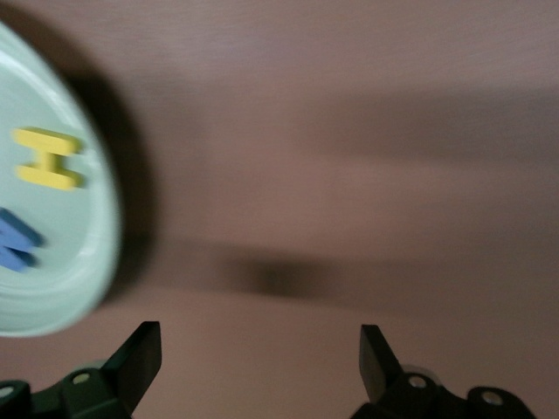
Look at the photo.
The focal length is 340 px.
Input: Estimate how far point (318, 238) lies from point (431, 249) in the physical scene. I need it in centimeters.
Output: 6.1 centimeters.
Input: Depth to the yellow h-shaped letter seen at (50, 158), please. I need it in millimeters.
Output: 181 millimeters.
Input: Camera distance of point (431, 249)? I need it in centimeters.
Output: 18.1 centimeters.
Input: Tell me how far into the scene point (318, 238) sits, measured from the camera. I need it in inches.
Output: 7.4 inches.
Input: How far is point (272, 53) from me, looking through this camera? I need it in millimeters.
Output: 156 millimeters.
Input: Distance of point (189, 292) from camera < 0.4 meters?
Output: Yes.
